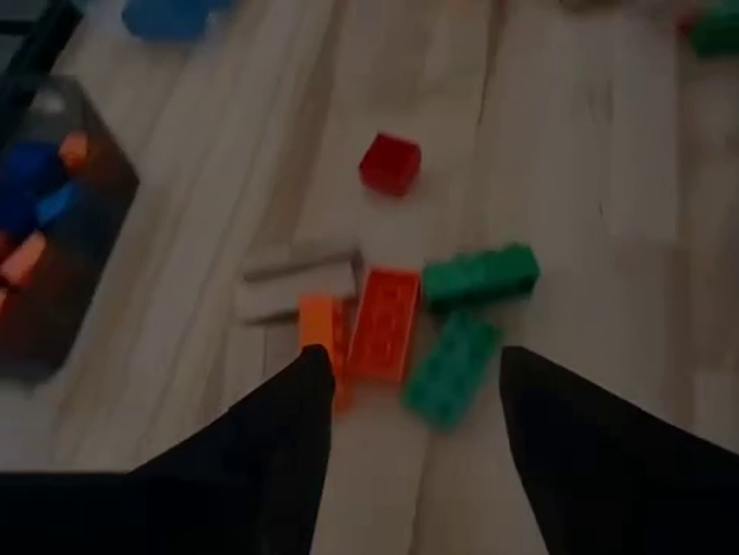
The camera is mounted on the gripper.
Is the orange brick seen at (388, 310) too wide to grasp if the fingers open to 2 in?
no
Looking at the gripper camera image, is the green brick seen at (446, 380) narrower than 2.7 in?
yes
